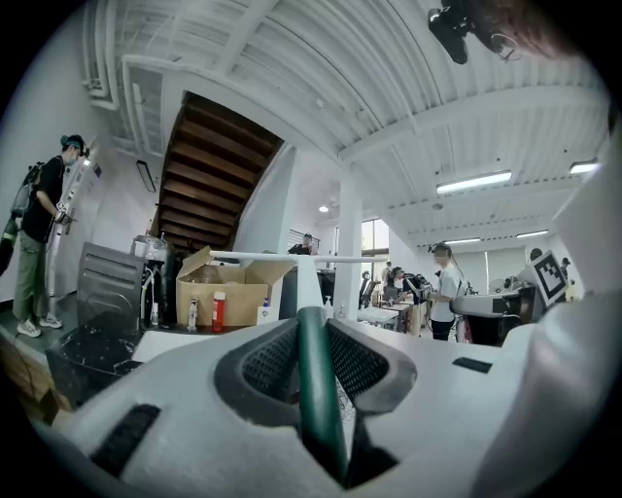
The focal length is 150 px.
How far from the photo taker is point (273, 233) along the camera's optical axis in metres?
1.427

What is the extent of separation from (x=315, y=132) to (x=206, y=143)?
1286 mm

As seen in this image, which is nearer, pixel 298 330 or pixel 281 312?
pixel 298 330

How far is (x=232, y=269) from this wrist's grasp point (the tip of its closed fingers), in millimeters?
1384

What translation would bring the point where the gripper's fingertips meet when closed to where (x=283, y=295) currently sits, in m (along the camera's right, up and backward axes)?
(-0.295, -0.445, -1.356)

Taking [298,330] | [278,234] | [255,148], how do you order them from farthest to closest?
[255,148] > [278,234] > [298,330]

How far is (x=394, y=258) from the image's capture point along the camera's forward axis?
216.65 inches

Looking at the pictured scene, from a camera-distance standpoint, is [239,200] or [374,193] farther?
[374,193]

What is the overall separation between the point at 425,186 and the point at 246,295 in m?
3.121

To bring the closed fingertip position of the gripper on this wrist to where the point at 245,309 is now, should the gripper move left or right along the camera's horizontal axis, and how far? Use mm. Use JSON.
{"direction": "left", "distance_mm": 412}

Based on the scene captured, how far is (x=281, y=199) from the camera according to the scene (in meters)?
1.490

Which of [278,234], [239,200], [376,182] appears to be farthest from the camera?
[376,182]

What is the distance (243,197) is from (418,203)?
3348mm

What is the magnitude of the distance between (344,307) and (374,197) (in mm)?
2179

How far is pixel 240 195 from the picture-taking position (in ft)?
6.373

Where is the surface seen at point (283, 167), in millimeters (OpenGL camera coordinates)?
(-351, 1008, -1711)

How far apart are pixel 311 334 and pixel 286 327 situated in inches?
0.76

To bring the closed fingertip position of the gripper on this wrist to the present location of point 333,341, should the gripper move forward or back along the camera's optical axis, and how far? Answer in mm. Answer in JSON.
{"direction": "back", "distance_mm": 19}

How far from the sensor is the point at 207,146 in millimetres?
1329

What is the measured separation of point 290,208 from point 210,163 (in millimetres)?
1220

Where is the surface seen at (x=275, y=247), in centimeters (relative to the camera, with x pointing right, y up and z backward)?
(-32.6, -0.3, -132.2)

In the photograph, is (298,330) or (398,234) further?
(398,234)

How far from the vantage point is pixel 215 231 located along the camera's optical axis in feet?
7.463

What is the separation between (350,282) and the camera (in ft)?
5.349

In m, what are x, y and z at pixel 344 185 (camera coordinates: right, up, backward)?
(0.501, 0.929, -2.072)

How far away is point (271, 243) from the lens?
1.406 meters

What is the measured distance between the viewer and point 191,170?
147.0 cm
